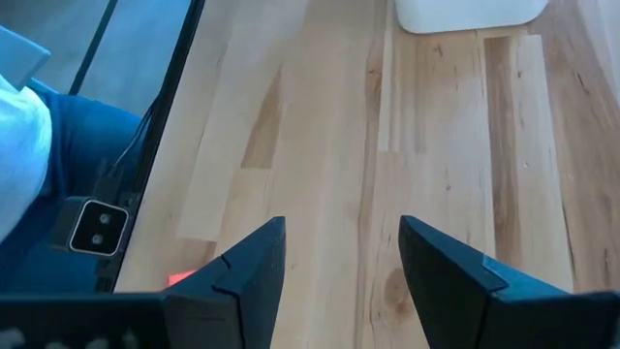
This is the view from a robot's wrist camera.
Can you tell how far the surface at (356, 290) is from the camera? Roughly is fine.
0.23 m

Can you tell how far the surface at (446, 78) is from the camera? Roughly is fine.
0.28 m

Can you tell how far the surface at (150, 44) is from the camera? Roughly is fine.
1.67 m

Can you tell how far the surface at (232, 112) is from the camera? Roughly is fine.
0.32 m

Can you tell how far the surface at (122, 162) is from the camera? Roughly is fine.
0.31 m

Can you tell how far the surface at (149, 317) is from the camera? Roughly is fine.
0.04 m

